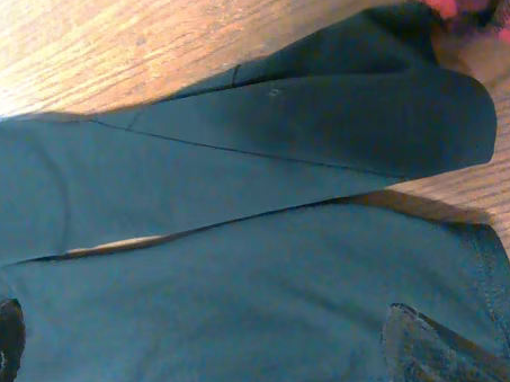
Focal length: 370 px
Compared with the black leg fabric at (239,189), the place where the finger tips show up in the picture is lower.
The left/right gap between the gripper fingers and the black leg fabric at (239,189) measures 2.1 centimetres to the right.
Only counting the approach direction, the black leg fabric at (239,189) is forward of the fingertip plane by 12.8 centimetres.
